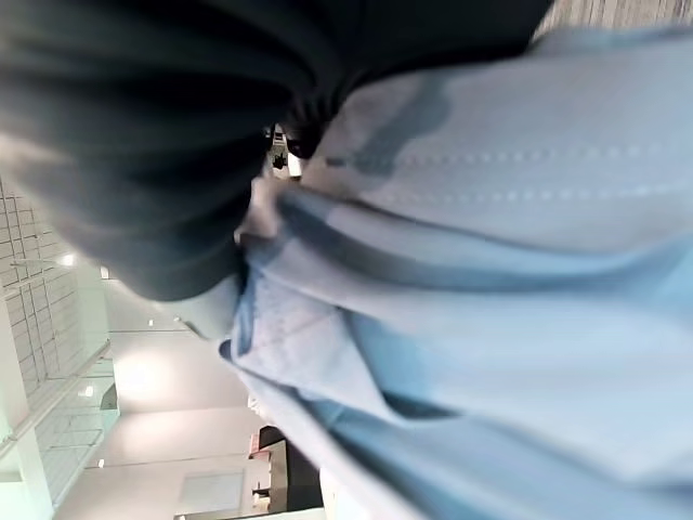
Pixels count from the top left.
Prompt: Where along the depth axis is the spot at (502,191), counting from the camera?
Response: It's roughly 2.7 inches from the lens.

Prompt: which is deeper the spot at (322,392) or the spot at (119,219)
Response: The spot at (322,392).

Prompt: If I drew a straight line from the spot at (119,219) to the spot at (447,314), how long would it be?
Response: Roughly 2.7 inches.

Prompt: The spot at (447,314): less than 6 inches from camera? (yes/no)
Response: yes

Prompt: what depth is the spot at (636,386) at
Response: That's 2.6 inches.

